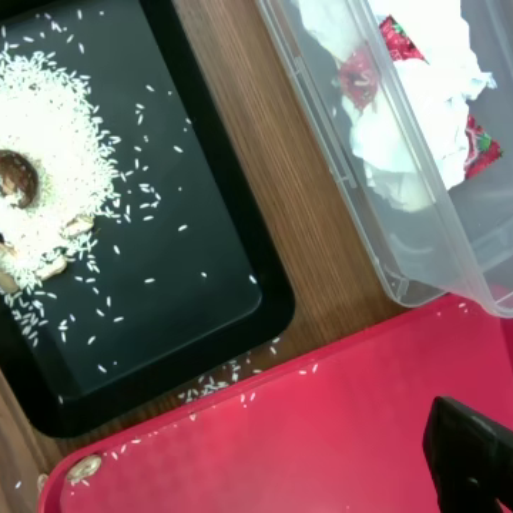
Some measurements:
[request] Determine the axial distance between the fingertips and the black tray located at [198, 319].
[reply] about 214 millimetres
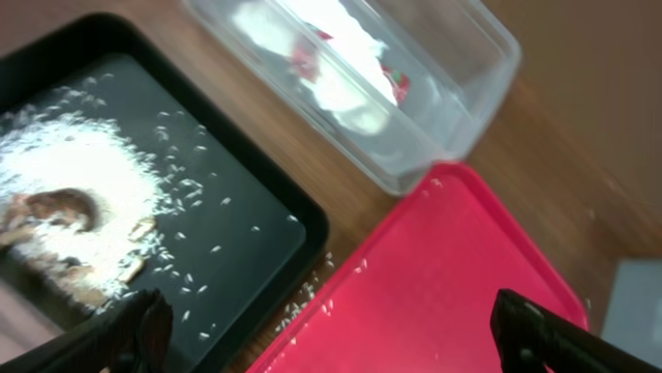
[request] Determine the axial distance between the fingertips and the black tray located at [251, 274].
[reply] about 167 millimetres
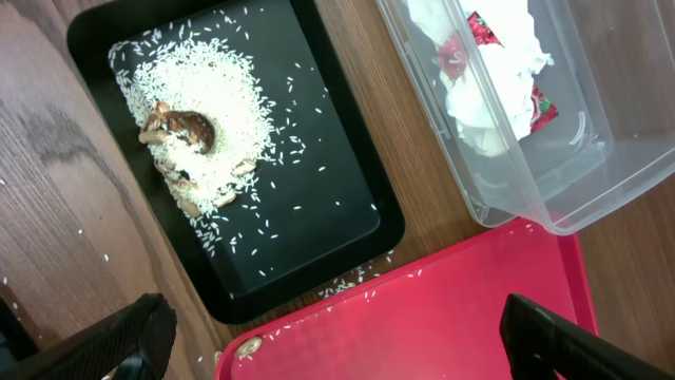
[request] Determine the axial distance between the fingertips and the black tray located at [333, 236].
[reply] about 214 millimetres
